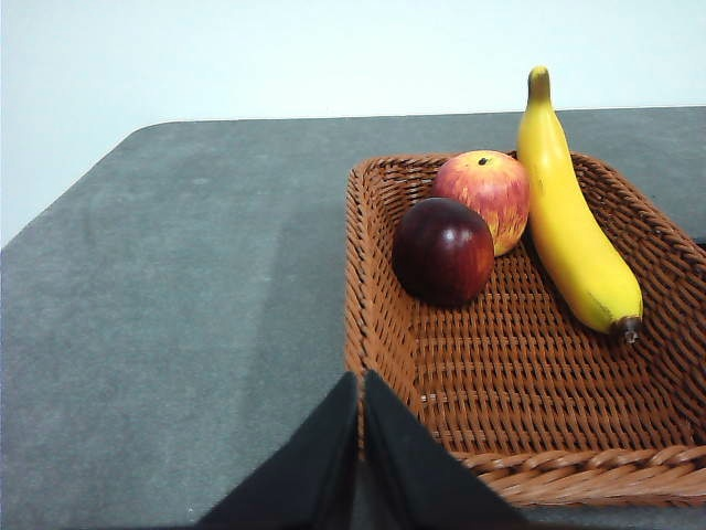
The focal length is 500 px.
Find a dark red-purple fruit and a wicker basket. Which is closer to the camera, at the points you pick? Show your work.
Dark red-purple fruit: pixel (442, 243), depth ≈ 29.3 cm
Wicker basket: pixel (565, 414), depth ≈ 25.1 cm
Depths: 25.1 < 29.3
Closer: wicker basket
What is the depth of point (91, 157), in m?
0.72
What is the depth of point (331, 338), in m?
0.31
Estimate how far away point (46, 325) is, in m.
0.33
